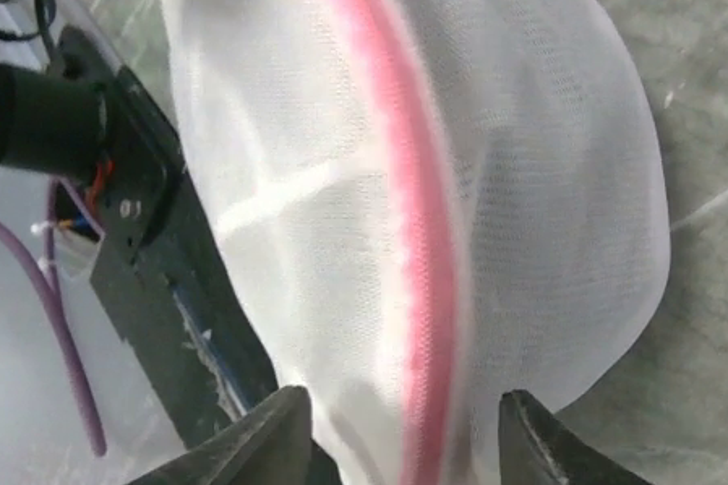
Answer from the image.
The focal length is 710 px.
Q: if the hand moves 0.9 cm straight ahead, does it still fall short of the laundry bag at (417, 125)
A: Yes
